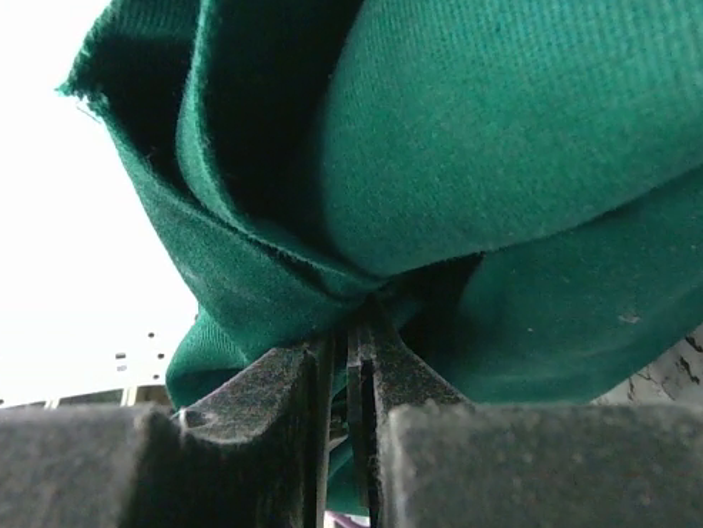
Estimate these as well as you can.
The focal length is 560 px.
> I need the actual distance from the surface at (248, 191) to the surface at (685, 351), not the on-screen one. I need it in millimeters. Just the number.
102
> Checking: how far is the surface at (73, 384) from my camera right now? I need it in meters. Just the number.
0.445
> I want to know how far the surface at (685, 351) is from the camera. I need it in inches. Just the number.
4.9
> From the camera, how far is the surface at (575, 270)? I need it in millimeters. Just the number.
97
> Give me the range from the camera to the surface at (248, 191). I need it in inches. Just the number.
3.9
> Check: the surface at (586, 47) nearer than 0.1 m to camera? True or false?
true
